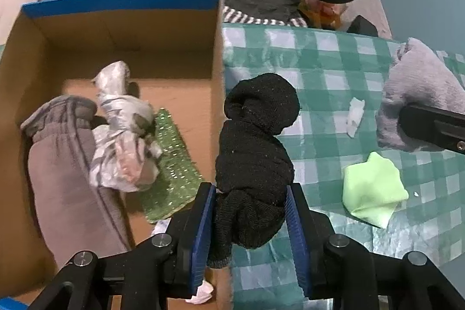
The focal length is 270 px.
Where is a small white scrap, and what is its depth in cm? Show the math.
Position in the image: (355, 110)
Edges: (350, 137), (358, 99)
Span in pixels = √((358 - 350)² + (137 - 99)²) = 39 px
Real span ≈ 5.2 cm
Distance = focal length × real span / span in pixels = 270 × 5.2 / 39 = 36.0 cm
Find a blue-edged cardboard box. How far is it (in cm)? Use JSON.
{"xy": [120, 2], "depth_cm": 21.9}
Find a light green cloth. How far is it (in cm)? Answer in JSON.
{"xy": [373, 189], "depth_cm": 29.5}
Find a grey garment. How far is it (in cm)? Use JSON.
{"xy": [68, 158], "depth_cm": 22.0}
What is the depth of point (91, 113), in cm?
25.3
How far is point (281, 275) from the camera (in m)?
0.27
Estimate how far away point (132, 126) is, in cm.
24.5
